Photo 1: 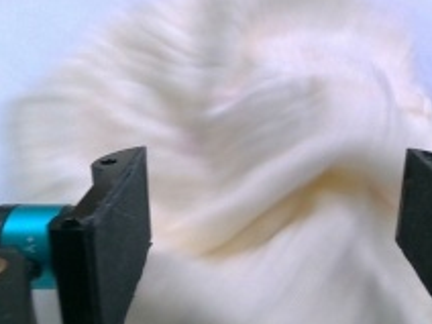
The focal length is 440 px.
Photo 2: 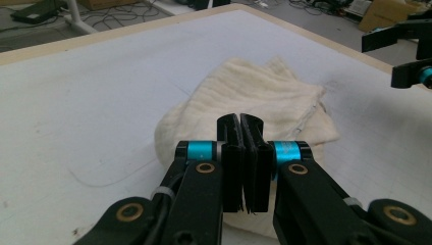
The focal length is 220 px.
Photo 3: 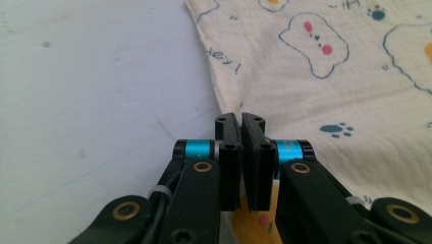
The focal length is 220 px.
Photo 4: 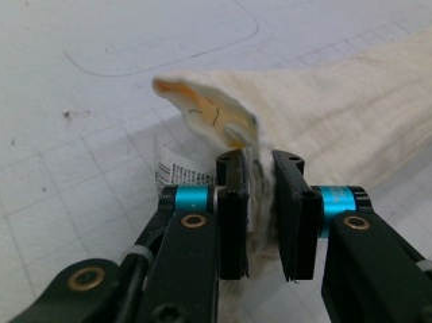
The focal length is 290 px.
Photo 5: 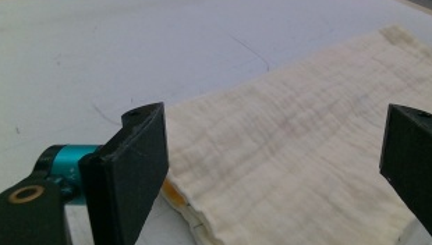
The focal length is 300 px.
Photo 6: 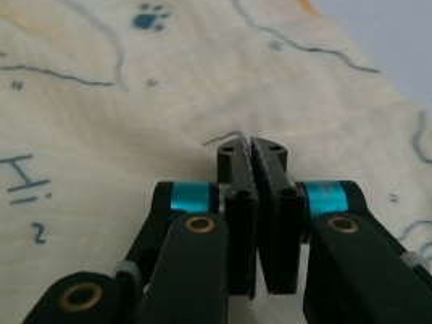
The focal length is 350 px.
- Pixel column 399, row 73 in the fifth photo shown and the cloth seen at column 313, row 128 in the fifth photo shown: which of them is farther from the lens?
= pixel column 399, row 73 in the fifth photo shown
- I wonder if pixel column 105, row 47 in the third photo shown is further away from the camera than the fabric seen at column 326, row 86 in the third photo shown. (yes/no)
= Yes.
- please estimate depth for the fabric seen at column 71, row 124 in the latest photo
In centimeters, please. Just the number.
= 11.4
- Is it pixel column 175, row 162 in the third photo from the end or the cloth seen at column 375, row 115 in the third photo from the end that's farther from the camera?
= cloth seen at column 375, row 115 in the third photo from the end
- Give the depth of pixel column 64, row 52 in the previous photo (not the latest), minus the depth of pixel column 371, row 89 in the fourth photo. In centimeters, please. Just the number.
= 9.1
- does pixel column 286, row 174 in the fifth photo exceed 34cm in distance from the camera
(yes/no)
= No.
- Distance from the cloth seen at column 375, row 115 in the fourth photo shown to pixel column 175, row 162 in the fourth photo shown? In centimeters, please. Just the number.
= 10.1
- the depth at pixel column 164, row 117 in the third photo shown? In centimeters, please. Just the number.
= 12.7
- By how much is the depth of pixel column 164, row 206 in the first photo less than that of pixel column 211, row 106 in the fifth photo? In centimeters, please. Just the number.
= 2.8
